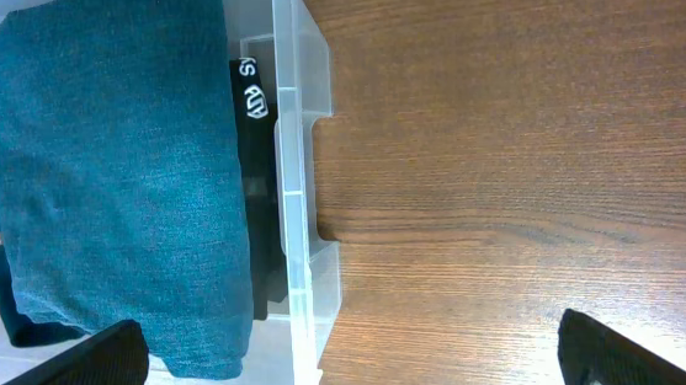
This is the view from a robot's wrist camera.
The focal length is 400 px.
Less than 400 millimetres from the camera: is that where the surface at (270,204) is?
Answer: Yep
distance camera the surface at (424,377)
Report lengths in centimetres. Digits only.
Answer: 33.0
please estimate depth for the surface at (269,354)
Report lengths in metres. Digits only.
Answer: 0.361
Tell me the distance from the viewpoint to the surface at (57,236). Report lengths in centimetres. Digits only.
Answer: 25.3
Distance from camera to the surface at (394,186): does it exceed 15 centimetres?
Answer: Yep
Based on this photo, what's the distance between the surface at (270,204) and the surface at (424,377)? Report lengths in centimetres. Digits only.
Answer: 19.2
